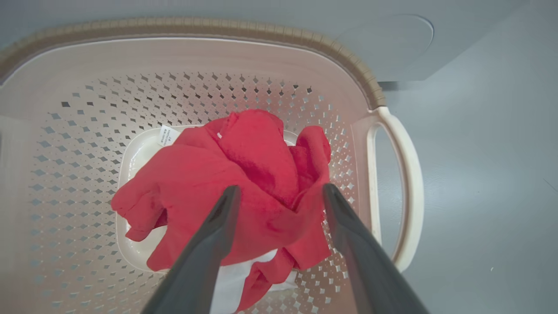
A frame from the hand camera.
Which would the camera see as farther away: the spot at column 37, row 137 or the spot at column 87, row 193? Format: JSON
Answer:
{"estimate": "spot at column 87, row 193"}
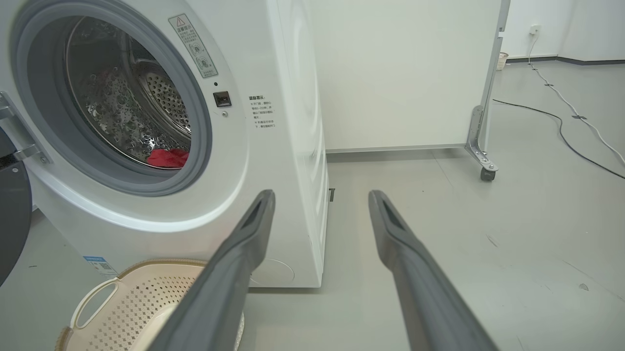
Which would the camera see as farther away: the spot at column 93, row 279 or the spot at column 410, row 77? Format: JSON
Answer:
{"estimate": "spot at column 410, row 77"}
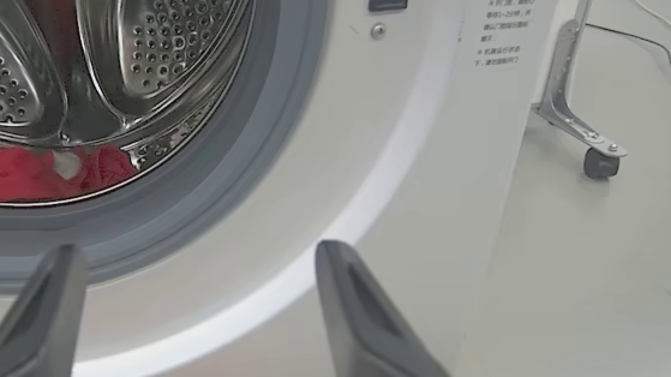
Which would the camera see as farther away: the spot at column 371, row 347 or the spot at column 157, row 367? Format: JSON
Answer:
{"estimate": "spot at column 157, row 367"}
